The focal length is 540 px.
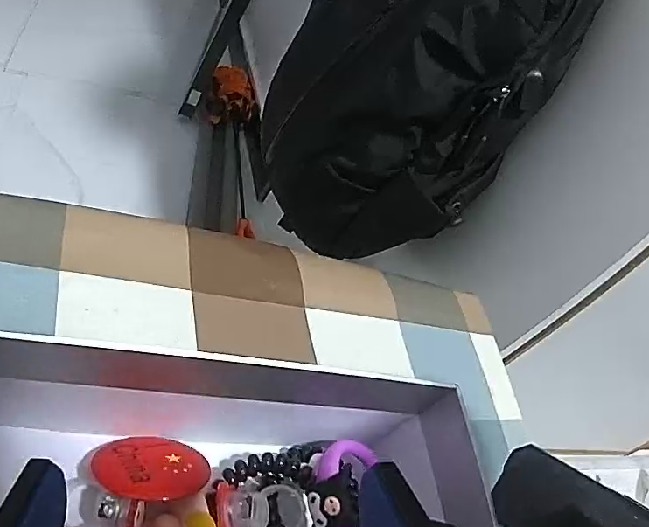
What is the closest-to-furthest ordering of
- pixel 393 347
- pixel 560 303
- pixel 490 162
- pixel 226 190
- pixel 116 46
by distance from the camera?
pixel 393 347, pixel 560 303, pixel 490 162, pixel 226 190, pixel 116 46

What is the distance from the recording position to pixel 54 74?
98.3 cm

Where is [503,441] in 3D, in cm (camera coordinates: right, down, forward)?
(11.3, 10.3, 30.5)

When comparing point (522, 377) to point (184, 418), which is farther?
point (522, 377)

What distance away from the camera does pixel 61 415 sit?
164 mm

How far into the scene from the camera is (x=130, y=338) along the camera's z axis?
220 millimetres

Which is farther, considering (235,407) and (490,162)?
(490,162)

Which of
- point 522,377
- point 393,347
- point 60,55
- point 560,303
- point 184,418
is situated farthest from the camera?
point 60,55

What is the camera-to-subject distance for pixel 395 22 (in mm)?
429

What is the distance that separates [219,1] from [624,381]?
1620 mm

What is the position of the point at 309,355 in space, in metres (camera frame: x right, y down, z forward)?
(-0.007, 0.046, 0.268)

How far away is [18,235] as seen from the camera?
0.220 metres

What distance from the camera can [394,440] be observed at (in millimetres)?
232

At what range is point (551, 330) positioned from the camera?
1.542 ft

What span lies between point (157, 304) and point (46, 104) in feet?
2.873

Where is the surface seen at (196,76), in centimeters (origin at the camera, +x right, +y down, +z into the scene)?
(-24.0, -38.2, 102.0)

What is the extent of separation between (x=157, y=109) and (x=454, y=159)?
2.598 feet

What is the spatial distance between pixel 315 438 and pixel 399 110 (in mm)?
313

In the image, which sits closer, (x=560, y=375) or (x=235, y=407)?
(x=235, y=407)

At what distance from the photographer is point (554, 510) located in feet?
0.358

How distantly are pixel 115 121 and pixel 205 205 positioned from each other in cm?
27.0

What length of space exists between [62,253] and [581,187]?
0.410m

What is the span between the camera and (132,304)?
0.759ft
